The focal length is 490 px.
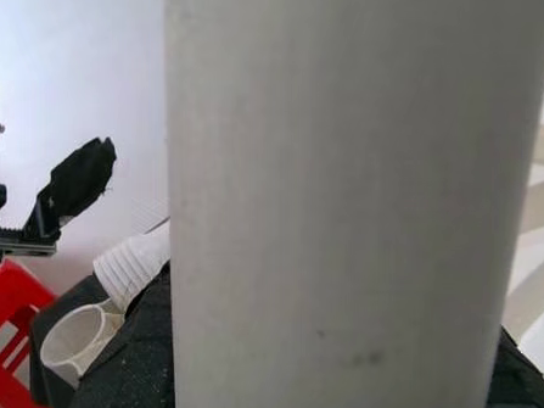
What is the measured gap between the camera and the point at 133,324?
73mm

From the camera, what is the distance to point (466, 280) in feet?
0.186

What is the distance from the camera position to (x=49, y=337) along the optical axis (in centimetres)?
37.0

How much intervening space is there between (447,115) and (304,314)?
0.025m

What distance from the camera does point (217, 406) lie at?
5.4cm

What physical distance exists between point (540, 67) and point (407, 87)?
1.7 cm

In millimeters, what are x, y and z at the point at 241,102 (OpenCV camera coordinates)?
(-3, -10, 51)

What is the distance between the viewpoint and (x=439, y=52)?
0.157ft

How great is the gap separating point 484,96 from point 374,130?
12 mm

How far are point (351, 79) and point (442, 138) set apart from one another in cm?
1.1

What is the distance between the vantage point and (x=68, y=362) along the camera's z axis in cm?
33.2

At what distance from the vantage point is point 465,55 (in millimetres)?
49

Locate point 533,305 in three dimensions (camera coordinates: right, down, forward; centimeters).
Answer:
(13.6, 5.2, 25.9)

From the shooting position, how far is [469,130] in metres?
0.051

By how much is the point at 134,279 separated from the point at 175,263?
1.007ft

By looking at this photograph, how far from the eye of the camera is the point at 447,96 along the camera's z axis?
49mm

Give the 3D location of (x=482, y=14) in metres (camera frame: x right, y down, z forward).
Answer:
(0.020, -0.018, 0.048)
